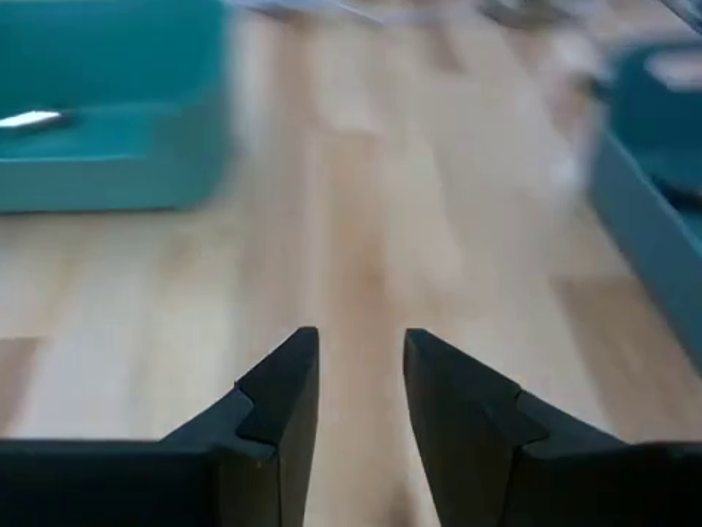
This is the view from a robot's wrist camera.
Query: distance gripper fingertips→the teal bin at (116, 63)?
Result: 0.33 m
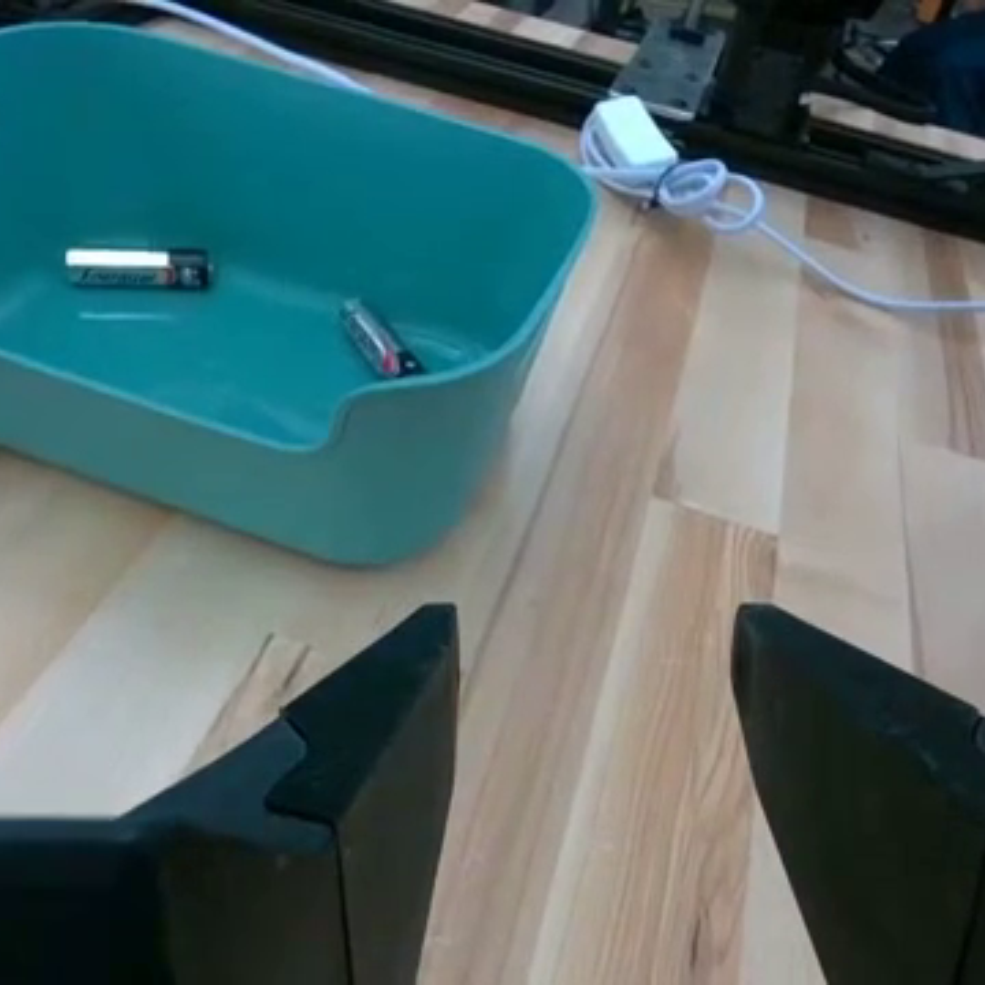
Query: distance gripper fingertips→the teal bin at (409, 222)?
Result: 0.23 m
